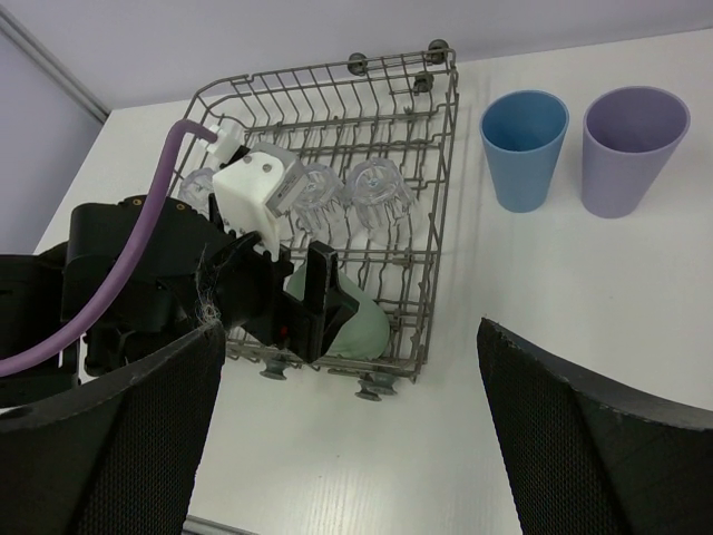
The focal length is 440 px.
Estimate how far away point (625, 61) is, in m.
0.597
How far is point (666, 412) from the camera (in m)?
0.071
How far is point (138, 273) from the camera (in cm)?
21.7
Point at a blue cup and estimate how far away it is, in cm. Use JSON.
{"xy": [524, 125], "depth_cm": 49.6}
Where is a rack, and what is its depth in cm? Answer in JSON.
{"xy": [342, 114], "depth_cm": 71.9}
